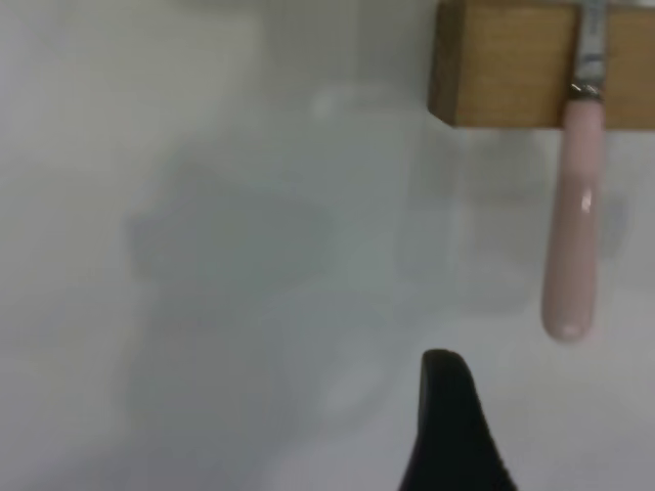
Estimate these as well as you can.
What is the distance between the camera and the spot at (160,19)? Round it.

Around 7 inches.

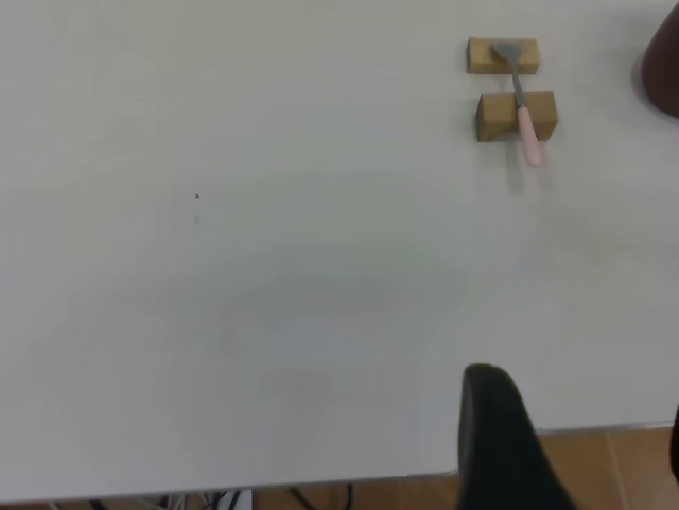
What is the distance between the camera and the pink spoon @ (523,111)? Round it.

Around 21 inches.

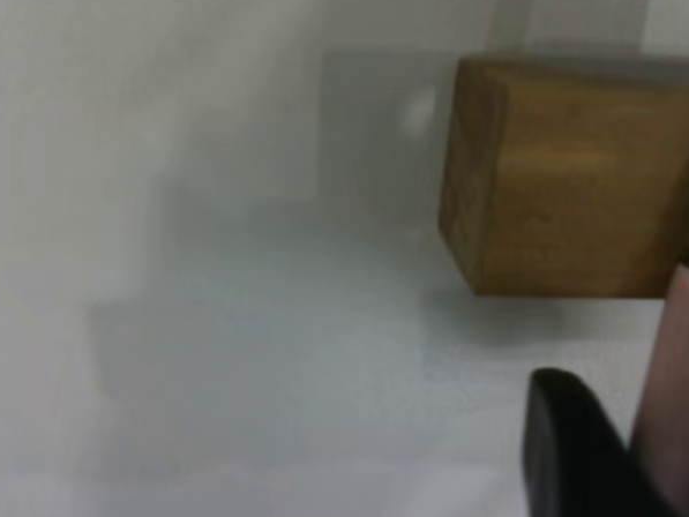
What is the distance between the camera and the spot at (194,508)? Round it.

Around 6 inches.

